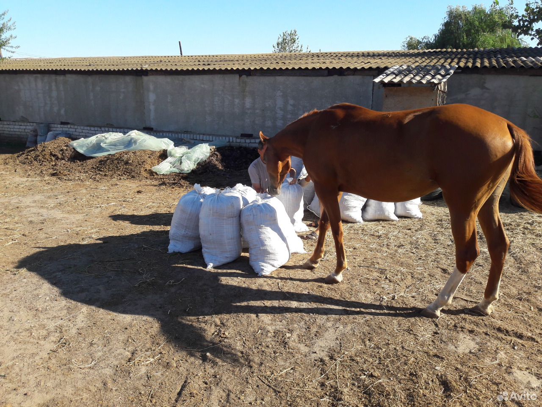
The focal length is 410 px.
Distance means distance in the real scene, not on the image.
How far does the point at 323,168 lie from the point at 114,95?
491 inches

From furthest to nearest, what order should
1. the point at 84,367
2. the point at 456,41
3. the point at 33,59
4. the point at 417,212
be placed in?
the point at 456,41 > the point at 33,59 > the point at 417,212 > the point at 84,367

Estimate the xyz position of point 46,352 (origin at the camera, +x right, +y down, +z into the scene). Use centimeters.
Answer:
(-166, 110, 300)

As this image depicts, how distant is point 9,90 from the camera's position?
16.3 m

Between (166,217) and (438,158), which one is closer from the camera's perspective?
(438,158)

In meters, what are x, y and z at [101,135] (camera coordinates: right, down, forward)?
(-5.01, -2.01, 12.00)

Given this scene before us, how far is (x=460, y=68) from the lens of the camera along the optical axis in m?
10.7

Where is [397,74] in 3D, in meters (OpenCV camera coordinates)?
(2.91, -2.97, 9.34)

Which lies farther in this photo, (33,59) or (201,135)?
(33,59)

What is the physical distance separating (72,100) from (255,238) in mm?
13592

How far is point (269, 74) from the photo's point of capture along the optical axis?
1216 cm

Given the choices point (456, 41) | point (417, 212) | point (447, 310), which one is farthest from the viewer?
point (456, 41)

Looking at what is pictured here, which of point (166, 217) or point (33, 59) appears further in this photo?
point (33, 59)

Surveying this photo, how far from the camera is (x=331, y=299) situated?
3775 millimetres

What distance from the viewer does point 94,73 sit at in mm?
14492

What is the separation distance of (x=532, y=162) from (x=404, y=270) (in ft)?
5.72

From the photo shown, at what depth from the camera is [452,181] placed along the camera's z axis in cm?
315

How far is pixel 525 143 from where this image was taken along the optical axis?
3111 mm

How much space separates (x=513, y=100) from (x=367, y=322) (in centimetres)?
969

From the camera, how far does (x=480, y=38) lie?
2519cm

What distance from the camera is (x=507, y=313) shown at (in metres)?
3.48

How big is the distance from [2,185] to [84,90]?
7069 mm

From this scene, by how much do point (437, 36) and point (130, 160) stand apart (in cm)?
2570
